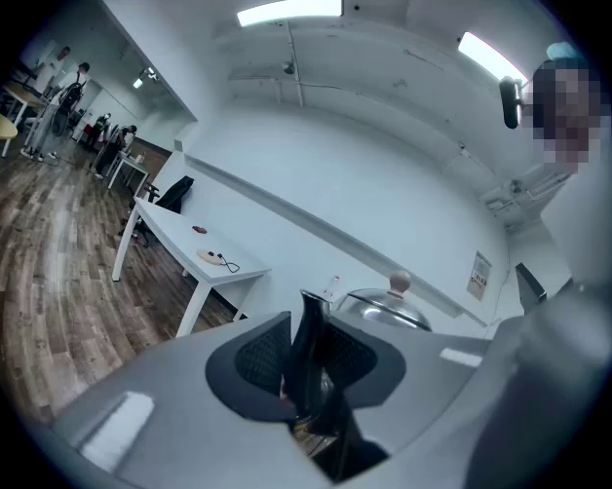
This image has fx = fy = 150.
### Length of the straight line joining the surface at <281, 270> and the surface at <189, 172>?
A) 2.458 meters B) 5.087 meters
A) 2.458 meters

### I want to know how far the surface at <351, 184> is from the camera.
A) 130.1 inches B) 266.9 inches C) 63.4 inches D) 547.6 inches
C) 63.4 inches

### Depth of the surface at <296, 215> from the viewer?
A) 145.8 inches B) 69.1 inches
B) 69.1 inches

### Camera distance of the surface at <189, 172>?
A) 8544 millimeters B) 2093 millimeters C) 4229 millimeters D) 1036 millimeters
B) 2093 millimeters

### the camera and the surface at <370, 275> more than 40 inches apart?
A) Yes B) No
A) Yes

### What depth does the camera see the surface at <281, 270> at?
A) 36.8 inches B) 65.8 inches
B) 65.8 inches

